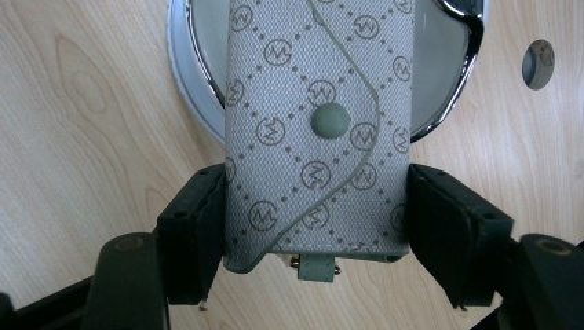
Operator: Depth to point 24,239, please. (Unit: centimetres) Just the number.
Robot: 17.3
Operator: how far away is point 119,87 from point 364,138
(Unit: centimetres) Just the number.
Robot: 15.9
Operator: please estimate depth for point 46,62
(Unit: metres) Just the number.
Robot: 0.164
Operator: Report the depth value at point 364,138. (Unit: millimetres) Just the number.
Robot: 86
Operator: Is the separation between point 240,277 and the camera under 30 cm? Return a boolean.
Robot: true
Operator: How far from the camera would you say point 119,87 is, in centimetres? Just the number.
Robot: 17.8
